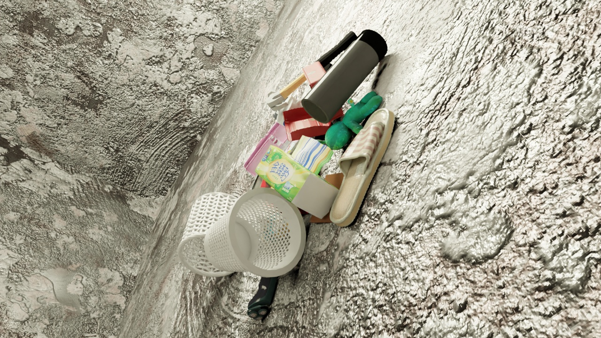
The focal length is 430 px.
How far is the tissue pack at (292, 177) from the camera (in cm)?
96.7
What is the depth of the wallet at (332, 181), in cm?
96.6
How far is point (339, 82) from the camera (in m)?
0.993
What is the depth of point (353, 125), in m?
0.968
